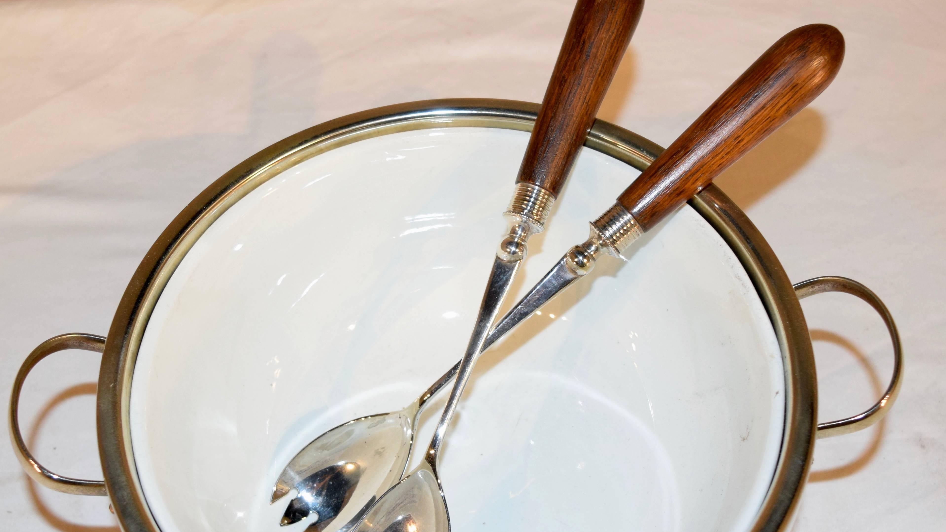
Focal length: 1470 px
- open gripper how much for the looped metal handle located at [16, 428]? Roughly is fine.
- 48mm
